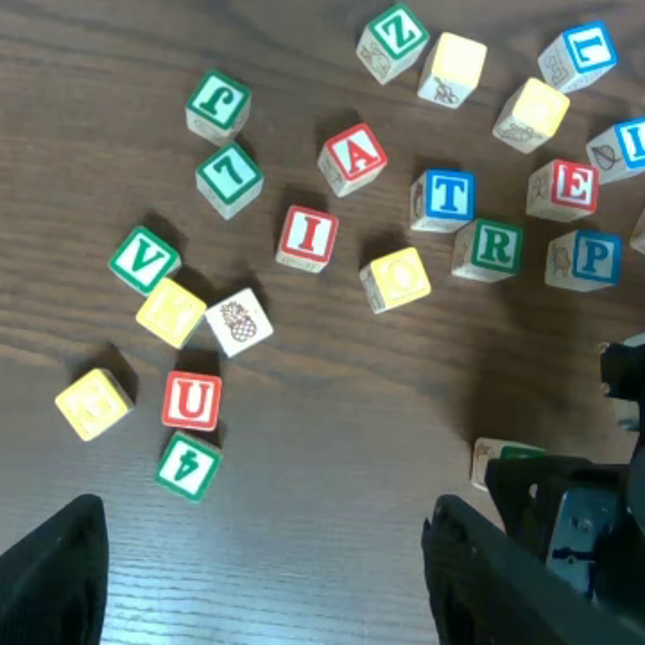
Q1. Measure the width of the yellow-faced cube @ <92, 402> from the image.
A: 14 cm
B: 3 cm
C: 7 cm
D: 29 cm
A1. B

Q2. How far does the K-sided block @ <626, 151> lie from the point of view of this shot?
A: 102 cm
B: 61 cm
C: 36 cm
A2. C

Q3. what depth is the yellow block @ <172, 310> at
A: 70 cm
B: 16 cm
C: 33 cm
A3. C

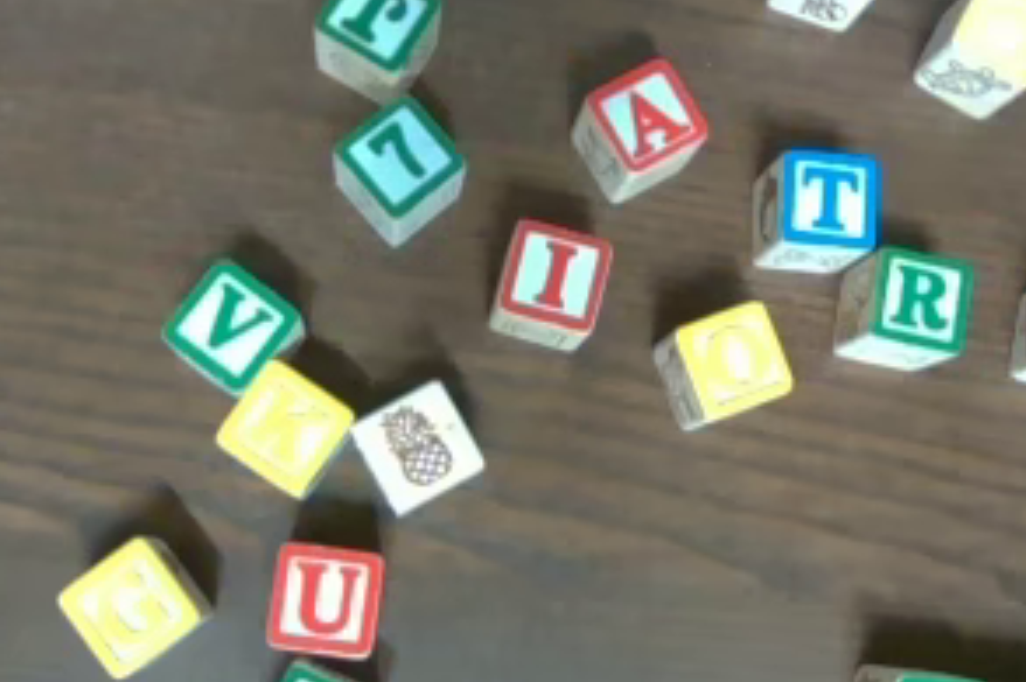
Q4. How far does the yellow-faced cube @ <288, 424> lie from the point of view of this shot?
A: 51 cm
B: 80 cm
C: 33 cm
A4. C

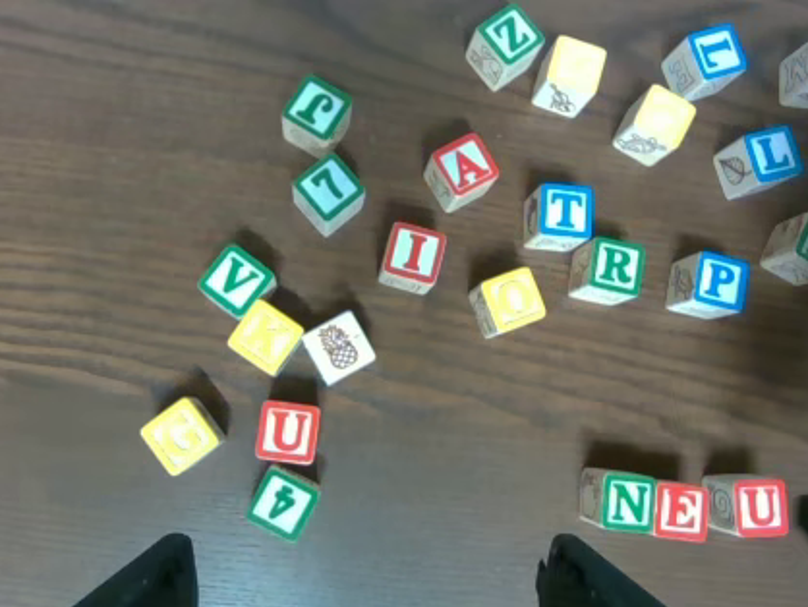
Q5. How far does the yellow-faced cube @ <267, 335> lie from the point of view of this shot?
A: 33 cm
B: 66 cm
C: 23 cm
D: 47 cm
A5. A

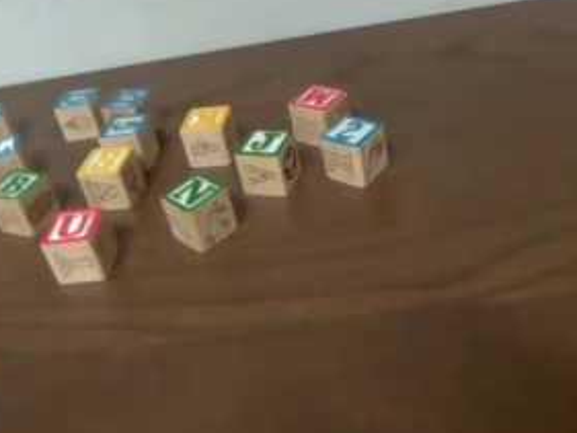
Q6. How far does the yellow-faced cube @ <113, 181> lie from the point of view of this shot?
A: 42 cm
B: 145 cm
C: 64 cm
D: 96 cm
A6. A

